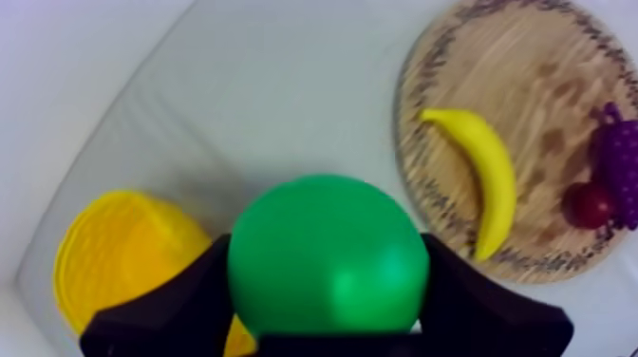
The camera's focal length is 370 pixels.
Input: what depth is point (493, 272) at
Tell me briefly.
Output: About 34.7 cm.
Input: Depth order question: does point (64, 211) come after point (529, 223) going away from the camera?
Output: yes
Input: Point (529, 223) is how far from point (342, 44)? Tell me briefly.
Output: Approximately 27.8 cm.
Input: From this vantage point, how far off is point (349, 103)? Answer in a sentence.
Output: I'd estimate 37.4 cm.
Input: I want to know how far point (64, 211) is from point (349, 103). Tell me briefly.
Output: About 42.3 cm apart.
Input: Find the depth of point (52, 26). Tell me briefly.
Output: Looks like 27.8 cm.
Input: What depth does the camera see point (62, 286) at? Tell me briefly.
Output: 29.2 cm, roughly.
